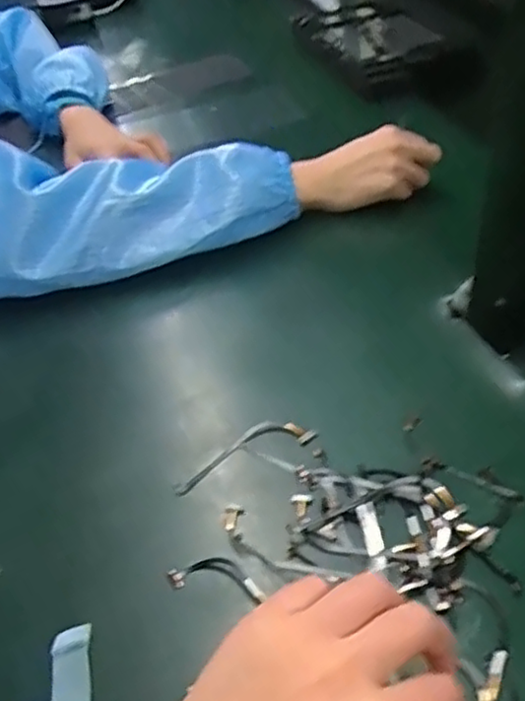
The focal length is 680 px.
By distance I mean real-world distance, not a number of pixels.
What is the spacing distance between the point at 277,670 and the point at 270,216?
1.330ft

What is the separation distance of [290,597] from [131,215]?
36.8cm

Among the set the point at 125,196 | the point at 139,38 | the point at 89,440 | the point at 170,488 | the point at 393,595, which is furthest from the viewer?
the point at 139,38

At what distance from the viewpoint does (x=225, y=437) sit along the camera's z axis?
0.414m

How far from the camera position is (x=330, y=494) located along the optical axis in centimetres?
38.0

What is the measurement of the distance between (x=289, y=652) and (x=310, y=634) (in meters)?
0.011

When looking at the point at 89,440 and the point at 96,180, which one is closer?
the point at 89,440

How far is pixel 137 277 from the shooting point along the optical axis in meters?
0.549

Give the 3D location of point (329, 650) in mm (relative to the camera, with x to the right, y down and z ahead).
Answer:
(25, 109, 247)

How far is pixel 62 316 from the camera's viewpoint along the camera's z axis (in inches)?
21.59

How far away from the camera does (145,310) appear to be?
1.777 feet

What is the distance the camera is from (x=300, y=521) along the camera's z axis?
1.199 feet

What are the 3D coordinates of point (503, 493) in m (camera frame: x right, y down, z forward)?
(0.132, 0.078, 0.368)

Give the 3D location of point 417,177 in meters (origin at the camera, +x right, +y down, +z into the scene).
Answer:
(0.137, -0.153, 0.596)

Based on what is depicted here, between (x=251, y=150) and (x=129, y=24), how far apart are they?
0.658m

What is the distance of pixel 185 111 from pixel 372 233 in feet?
1.293

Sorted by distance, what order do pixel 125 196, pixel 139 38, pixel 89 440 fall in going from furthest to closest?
pixel 139 38
pixel 125 196
pixel 89 440

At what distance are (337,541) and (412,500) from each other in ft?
0.156

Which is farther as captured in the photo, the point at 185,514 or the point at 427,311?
the point at 427,311

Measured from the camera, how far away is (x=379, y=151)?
585mm

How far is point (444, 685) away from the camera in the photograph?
0.840ft

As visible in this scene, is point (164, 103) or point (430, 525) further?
point (164, 103)

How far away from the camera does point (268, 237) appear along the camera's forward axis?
1.887 ft
